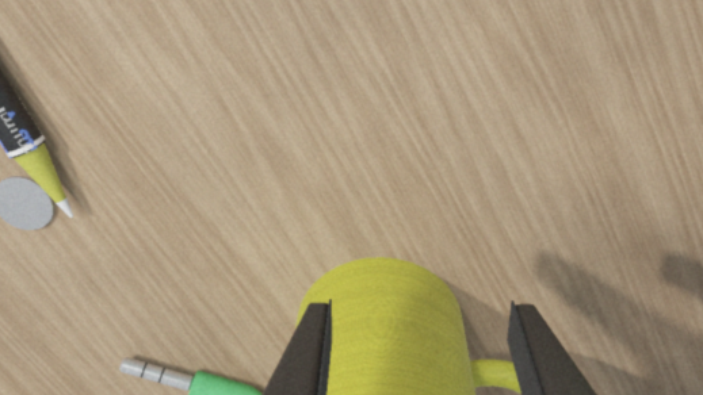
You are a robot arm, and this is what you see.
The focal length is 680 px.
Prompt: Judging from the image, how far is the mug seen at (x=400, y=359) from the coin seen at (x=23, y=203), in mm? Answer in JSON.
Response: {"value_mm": 151}

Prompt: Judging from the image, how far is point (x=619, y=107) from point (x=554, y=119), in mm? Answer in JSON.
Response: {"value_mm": 22}

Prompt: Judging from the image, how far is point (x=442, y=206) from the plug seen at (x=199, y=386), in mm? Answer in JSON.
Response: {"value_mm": 126}

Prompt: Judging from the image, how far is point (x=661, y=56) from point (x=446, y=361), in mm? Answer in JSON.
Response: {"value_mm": 124}

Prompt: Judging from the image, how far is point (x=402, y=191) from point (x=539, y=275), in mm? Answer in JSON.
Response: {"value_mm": 66}

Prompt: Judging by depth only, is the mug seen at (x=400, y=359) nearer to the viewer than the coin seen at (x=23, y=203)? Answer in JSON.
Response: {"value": true}

